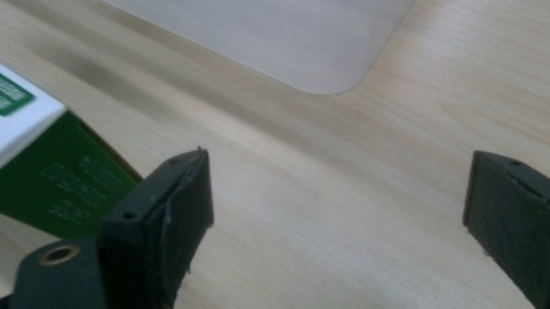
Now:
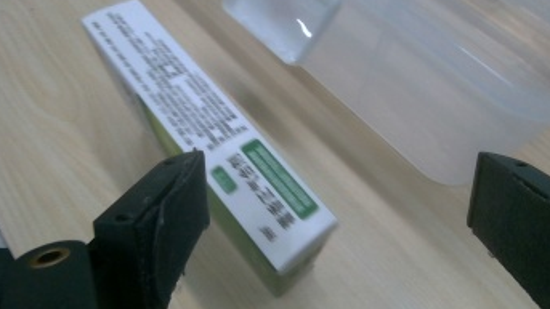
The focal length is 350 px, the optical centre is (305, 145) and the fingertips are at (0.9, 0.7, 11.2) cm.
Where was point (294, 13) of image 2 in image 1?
out of view
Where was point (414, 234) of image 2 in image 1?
[301, 155]
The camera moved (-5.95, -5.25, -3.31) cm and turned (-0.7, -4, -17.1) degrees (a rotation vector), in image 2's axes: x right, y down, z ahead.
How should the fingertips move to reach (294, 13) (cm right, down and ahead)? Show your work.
Same point in image 1: out of view, so can't triangulate
Estimated depth ~ 20.4 cm
Right of the camera = (x - centre x) * depth / focal length = (294 - 305) * 20.4 / 350 = -0.6 cm
Down from the camera = (y - centre y) * depth / focal length = (13 - 145) * 20.4 / 350 = -7.7 cm
From the fingertips = (right, down, depth) - fingertips = (-0.6, -7.7, 20.4) - (0.9, 0.7, 11.2) = (-1.5, -8.4, 9.2) cm
If I closed now, would that point be between the fingertips? no
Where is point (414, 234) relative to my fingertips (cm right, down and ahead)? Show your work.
Same point in image 1: (301, 155)
Lens distortion: small
With the camera's turn undone = (301, 155) rotated by (0.7, 4, 17.1) degrees = (323, 153)
Shift in x = 323 - 414 = -91 px
Pixels from centre = 323 - 305 = 18 px
Depth = (focal length * move right - pixels from centre * move ahead) / shift = (350 * (-5.95) - 18 * (-3.31)) / (-91) = (-2082.5 - (-59.58)) / (-91) = -2022.92 / (-91) = 22.2 cm
Right of the camera = (x - centre x) * depth / focal length = (414 - 305) * 22.2 / 350 = 6.9 cm
Down from the camera = (y - centre y) * depth / focal length = (234 - 145) * 22.2 / 350 = 5.6 cm
From the fingertips = (right, down, depth) - fingertips = (6.9, 5.6, 22.2) - (0.9, 0.7, 11.2) = (6.0, 4.9, 11.0) cm
If I closed now, would that point be between the fingertips? no
